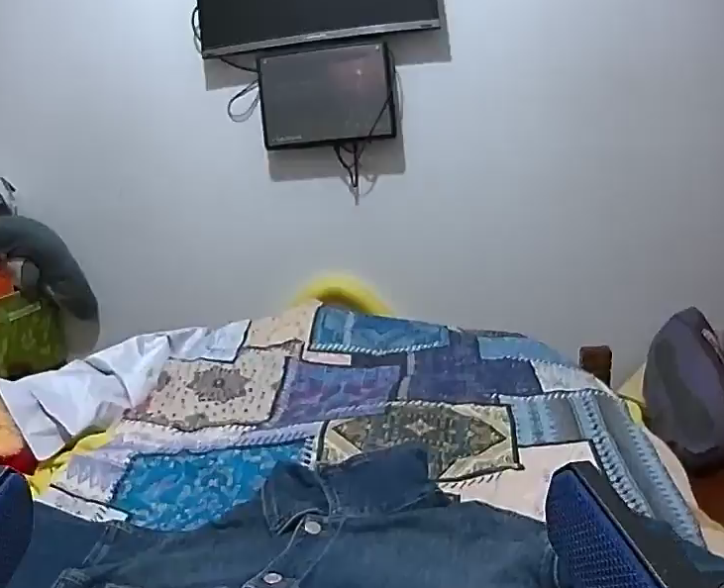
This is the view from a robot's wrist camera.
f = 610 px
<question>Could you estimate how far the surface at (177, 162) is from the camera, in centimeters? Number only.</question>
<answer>191.2</answer>
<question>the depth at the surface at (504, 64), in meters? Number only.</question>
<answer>1.722</answer>
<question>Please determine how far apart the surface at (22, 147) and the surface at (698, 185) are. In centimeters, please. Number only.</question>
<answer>236.2</answer>
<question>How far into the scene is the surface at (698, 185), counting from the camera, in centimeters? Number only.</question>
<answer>171.7</answer>
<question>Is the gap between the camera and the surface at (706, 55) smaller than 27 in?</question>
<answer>No.</answer>
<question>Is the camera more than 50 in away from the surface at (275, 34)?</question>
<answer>Yes.</answer>
